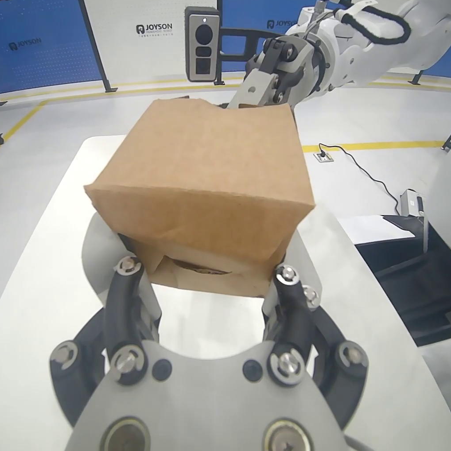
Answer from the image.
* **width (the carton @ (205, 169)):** 81mm
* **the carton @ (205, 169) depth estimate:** 79mm
